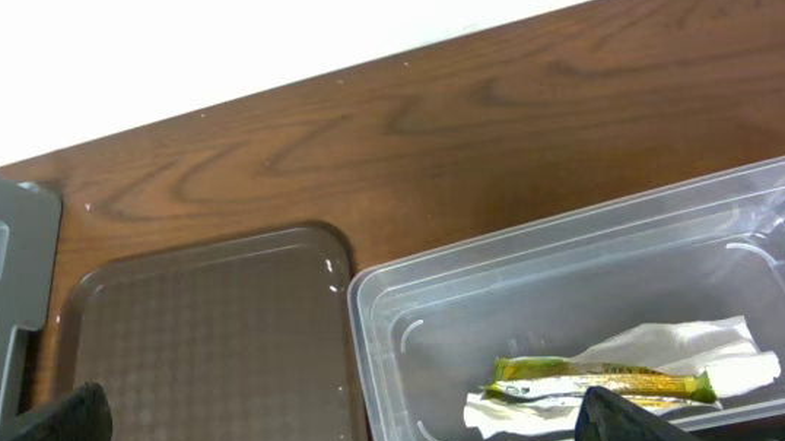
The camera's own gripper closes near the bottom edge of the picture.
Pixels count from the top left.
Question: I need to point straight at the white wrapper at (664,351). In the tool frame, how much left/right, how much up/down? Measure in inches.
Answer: It's 8.7 inches to the right and 4.7 inches down in the gripper's frame.

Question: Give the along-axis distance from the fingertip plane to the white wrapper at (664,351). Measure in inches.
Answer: 7.5 inches in the pointing direction.

